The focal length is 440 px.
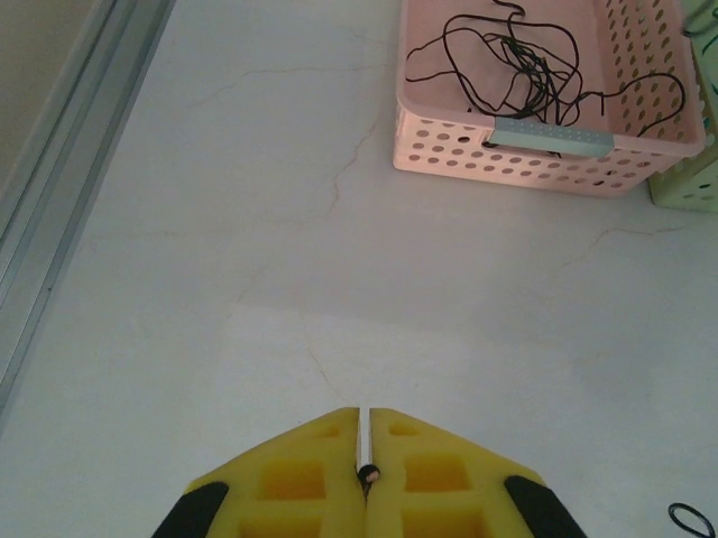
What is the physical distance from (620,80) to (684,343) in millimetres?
230

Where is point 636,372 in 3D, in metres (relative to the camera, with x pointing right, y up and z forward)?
(0.199, -0.075, 0.313)

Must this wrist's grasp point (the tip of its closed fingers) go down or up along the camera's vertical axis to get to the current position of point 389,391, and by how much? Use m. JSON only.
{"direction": "down", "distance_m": 0.048}

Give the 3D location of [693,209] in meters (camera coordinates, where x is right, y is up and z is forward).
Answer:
(0.276, 0.049, 0.361)

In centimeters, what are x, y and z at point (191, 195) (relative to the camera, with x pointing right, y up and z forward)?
(-13.1, 5.7, 34.1)

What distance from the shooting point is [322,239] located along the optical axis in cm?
33.5

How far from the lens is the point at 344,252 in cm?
33.2

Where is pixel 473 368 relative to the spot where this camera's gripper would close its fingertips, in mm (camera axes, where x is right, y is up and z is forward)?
(78, -35, 213)

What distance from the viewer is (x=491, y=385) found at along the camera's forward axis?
0.995ft

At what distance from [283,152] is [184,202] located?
87mm

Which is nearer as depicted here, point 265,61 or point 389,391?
point 389,391

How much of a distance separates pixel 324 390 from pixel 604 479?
0.630 feet

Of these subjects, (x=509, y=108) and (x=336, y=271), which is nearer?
(x=336, y=271)

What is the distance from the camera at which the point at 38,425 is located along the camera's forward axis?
0.275m

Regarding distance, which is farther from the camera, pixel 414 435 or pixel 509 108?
pixel 509 108

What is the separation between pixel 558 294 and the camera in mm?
332

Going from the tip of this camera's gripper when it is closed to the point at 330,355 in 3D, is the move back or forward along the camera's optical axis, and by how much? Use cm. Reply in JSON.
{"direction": "forward", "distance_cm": 21.0}

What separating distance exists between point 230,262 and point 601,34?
0.409m

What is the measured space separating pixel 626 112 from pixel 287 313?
1.066ft

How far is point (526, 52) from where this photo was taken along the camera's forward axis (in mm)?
403

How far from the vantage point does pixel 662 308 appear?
0.333 m

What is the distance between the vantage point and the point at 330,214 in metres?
0.343

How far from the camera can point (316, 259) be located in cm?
32.8

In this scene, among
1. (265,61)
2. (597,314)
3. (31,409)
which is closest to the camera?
(31,409)

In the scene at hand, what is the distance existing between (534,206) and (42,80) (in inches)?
17.64

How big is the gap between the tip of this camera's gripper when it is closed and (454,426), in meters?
0.219

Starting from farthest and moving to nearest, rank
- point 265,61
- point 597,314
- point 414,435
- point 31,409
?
point 265,61, point 597,314, point 31,409, point 414,435
